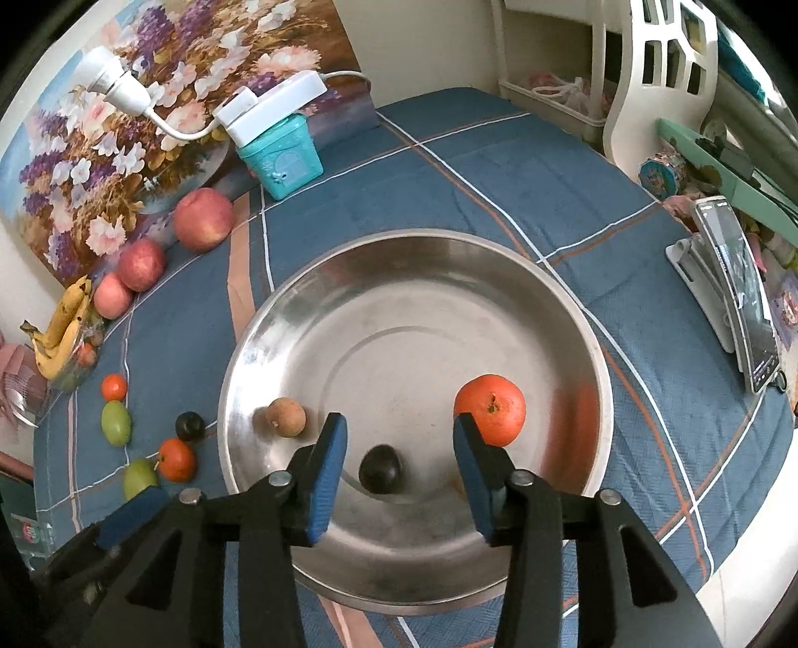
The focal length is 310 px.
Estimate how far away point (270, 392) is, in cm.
20.2
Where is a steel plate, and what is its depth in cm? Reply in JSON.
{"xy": [348, 278], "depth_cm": 22.0}
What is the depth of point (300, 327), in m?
0.218
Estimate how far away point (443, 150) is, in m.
0.298
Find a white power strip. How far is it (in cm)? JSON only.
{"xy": [274, 107], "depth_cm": 23.3}
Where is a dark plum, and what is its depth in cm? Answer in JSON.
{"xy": [381, 469], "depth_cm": 15.8}
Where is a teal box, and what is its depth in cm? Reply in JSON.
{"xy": [280, 154], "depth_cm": 27.3}
